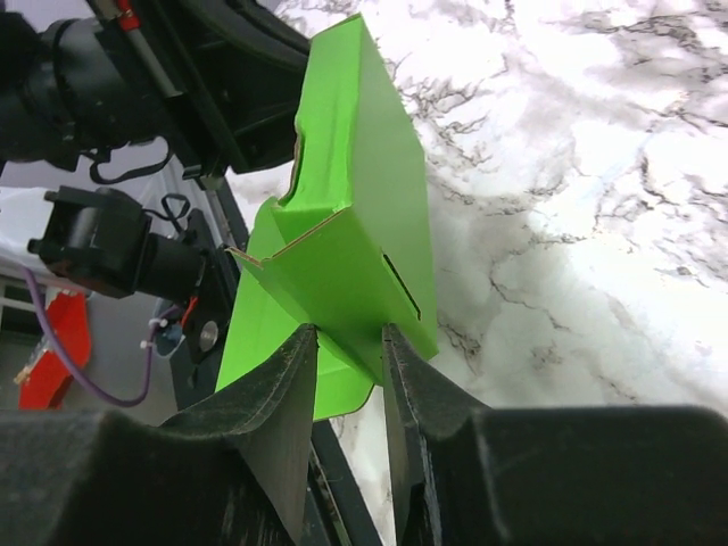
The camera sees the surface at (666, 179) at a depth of 8.4 in.
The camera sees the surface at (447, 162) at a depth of 12.1 in.
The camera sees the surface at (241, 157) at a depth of 8.7 in.
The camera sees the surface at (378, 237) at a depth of 5.2 in.
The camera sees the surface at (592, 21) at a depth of 10.5 in.
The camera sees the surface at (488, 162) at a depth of 11.2 in.
